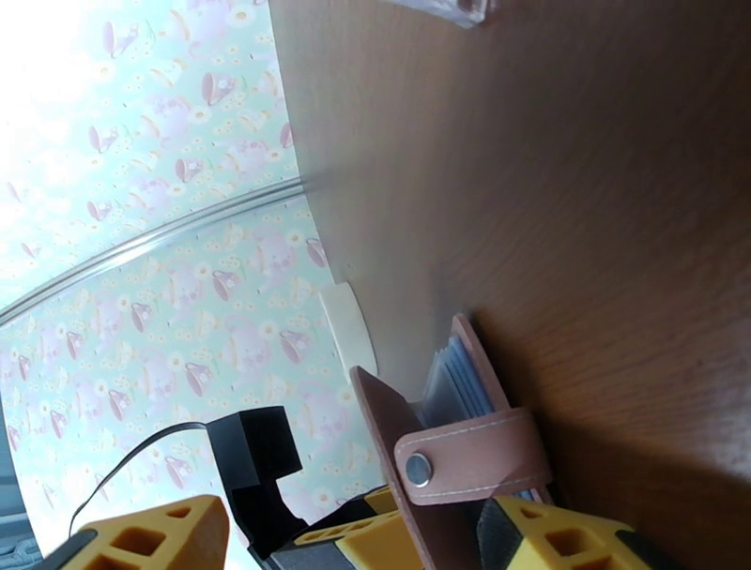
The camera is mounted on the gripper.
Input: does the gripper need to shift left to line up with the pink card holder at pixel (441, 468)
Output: No
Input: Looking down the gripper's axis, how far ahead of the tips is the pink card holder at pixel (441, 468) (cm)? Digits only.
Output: 1.3
